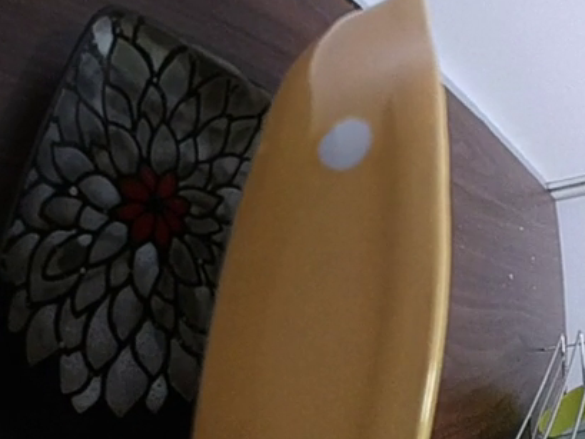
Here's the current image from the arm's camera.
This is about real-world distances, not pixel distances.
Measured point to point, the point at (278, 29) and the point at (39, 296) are 18.6 centimetres apart.
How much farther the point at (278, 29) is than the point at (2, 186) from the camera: 11.5 centimetres.
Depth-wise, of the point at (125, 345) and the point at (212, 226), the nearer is the point at (125, 345).
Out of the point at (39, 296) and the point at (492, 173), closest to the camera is the point at (39, 296).
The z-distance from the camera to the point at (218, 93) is 17.4 centimetres.
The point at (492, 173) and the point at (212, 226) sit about 39.1 centimetres from each other.
